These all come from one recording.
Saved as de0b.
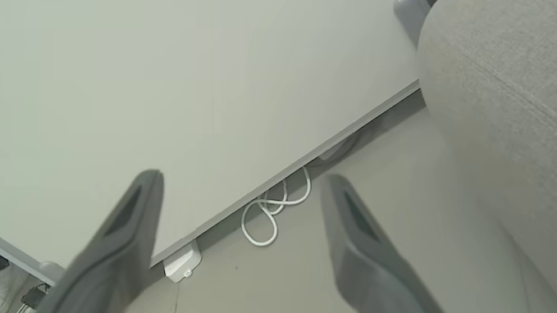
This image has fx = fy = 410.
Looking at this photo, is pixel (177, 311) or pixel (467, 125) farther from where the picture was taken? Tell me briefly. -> Pixel (177, 311).
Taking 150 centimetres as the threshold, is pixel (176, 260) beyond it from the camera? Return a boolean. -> false
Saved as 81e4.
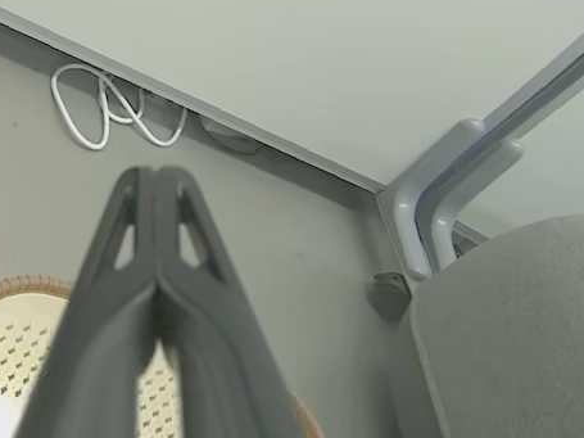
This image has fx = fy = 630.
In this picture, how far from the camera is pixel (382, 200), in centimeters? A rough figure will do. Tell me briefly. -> Estimated at 101 centimetres.
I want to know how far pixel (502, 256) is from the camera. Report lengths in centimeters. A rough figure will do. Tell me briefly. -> Roughly 69 centimetres from the viewpoint.
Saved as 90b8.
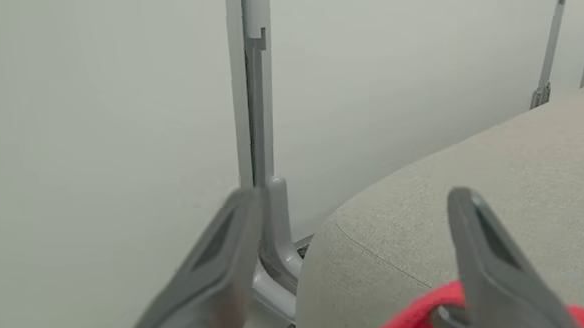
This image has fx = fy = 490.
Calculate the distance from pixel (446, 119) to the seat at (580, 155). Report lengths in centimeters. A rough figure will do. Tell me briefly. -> Just about 57 centimetres.
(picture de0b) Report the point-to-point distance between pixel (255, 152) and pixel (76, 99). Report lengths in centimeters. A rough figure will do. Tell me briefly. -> My estimate is 36 centimetres.
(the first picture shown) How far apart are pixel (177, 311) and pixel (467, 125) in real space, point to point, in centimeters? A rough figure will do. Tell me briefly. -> Roughly 76 centimetres in a straight line.
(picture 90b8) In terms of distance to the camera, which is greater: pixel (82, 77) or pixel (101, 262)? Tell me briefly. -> It would be pixel (101, 262).
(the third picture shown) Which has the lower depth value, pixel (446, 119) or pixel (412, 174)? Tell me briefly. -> It's pixel (412, 174).
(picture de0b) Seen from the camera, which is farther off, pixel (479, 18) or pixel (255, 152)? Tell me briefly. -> My answer is pixel (255, 152).
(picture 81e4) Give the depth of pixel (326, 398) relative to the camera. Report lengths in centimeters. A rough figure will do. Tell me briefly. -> 77 centimetres or so.
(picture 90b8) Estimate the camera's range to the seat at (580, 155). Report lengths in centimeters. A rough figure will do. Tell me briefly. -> Approximately 62 centimetres.
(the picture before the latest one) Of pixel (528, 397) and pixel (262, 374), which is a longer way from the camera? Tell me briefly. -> Pixel (528, 397) is the farther one.
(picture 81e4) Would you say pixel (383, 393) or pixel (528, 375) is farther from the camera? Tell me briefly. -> The farther one is pixel (383, 393).
